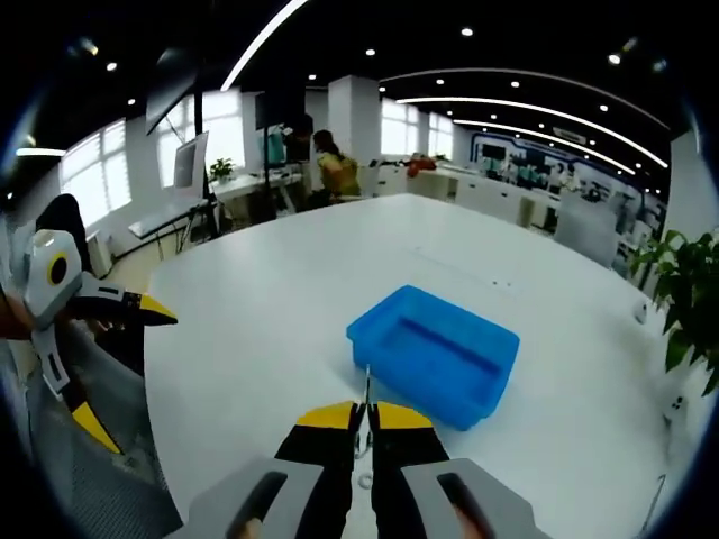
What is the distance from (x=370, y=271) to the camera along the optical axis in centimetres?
45.3

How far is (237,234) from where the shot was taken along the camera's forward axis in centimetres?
66.0

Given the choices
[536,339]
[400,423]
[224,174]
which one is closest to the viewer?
[400,423]

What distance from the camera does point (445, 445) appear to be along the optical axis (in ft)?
0.587

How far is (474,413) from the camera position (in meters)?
0.164

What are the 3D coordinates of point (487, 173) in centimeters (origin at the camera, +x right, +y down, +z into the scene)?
(282.9, -255.6, 440.0)

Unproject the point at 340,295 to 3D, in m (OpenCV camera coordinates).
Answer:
(-0.035, 0.016, 0.386)

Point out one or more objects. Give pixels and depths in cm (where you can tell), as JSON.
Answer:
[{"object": "tweezers", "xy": [366, 387]}, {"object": "container", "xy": [433, 350], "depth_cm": 28.1}]

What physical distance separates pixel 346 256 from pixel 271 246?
0.205m

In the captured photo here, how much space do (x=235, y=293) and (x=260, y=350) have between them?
160mm

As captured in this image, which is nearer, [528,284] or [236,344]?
[236,344]

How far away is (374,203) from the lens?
93.1cm

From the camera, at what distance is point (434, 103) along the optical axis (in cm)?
447.9

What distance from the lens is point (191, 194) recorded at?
0.612 m

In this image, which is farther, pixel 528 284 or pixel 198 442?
pixel 528 284

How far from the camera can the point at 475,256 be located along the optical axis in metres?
0.521

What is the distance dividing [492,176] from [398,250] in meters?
5.328

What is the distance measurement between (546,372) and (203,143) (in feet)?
3.239
